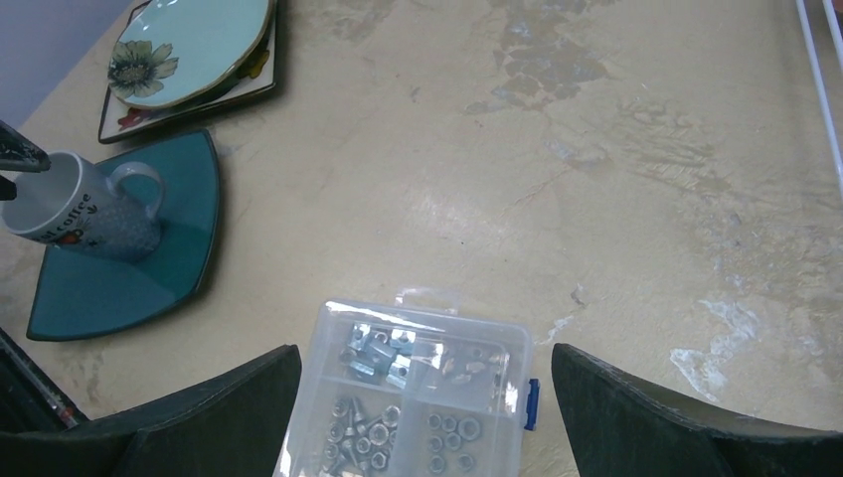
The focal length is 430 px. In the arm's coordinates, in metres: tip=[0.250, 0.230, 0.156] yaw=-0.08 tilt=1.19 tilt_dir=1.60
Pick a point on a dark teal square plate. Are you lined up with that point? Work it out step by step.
Dark teal square plate: pixel (100, 295)
Spot straight below the gripper: (475, 386)
Gap right in the picture ≈ -0.318 m
Gap up in the picture ≈ 0.089 m
Picture right, in the arm's axes = (cos(yaw), sin(yaw)) = (cos(-0.08), sin(-0.08)) = (0.997, -0.080)
Picture up, in the arm's axes = (-sin(yaw), cos(yaw)) = (0.080, 0.997)
Move = gap right × picture right + gap up × picture up = -0.318 × (0.997, -0.080) + 0.089 × (0.080, 0.997) = (-0.310, 0.114) m
Goal = tip + move = (0.250, 0.230) + (-0.310, 0.114) = (-0.060, 0.344) m
Length of the move = √((-0.310)² + 0.114²) = 0.330 m
Lined up (within 0.02 m)? 0.330 ≥ 0.02, so no
